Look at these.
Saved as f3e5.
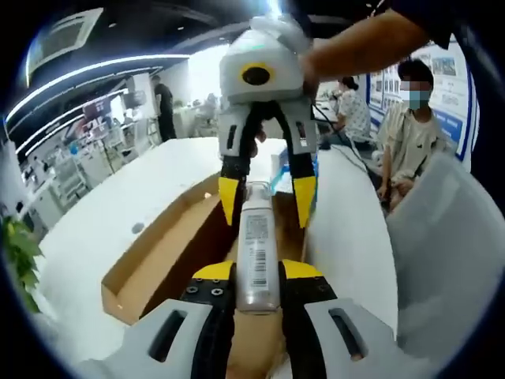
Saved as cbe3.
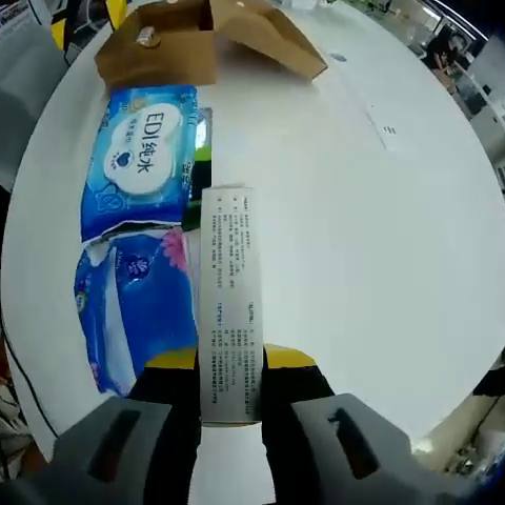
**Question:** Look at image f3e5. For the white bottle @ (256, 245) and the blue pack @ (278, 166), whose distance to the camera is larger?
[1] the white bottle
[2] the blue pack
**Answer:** 2

